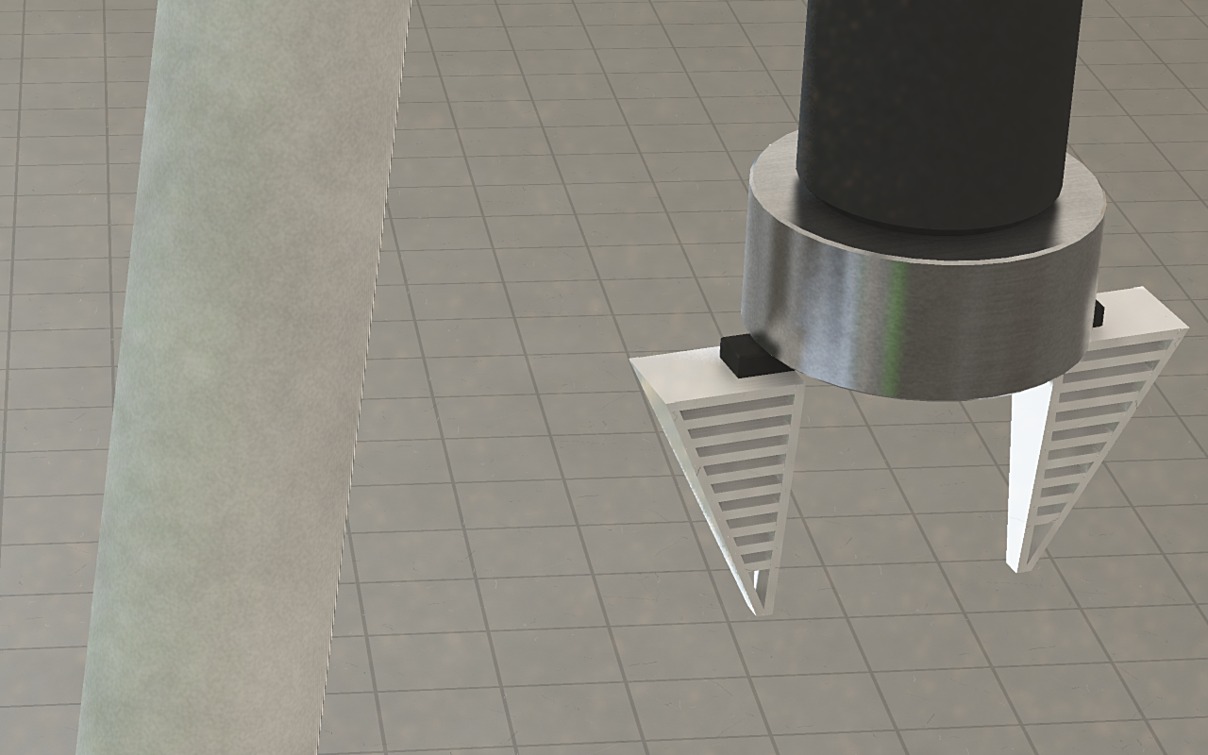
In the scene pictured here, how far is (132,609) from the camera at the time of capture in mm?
656

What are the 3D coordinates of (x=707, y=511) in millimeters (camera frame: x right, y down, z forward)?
(25, 32, 870)

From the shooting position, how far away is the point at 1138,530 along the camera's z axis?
4.765 ft

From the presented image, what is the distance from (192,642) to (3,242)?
3.621 ft

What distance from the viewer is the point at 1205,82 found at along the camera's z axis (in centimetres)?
201.2

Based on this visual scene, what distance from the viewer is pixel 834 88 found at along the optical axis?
819mm

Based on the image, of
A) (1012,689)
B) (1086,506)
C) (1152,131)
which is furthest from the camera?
(1152,131)

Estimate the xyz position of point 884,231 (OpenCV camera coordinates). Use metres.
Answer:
(0.064, -0.033, 0.826)

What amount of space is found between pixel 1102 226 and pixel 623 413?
718 millimetres

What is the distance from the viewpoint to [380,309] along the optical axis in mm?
1659

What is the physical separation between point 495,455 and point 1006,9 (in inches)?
28.76

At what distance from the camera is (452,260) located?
1.720m

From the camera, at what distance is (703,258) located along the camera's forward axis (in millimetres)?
1732

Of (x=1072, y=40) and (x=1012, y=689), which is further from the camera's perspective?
(x=1012, y=689)

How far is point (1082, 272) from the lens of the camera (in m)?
0.835

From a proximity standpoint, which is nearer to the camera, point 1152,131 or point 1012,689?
point 1012,689

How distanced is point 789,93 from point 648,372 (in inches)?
44.81

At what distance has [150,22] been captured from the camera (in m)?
2.070

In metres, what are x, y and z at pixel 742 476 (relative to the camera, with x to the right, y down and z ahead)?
(0.033, 0.023, 0.858)

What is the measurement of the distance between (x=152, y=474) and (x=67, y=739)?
0.637 m

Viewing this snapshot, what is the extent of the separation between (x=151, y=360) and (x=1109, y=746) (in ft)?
2.294

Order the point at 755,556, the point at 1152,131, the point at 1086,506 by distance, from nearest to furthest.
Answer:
the point at 755,556 → the point at 1086,506 → the point at 1152,131

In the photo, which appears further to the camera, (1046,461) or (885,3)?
(1046,461)
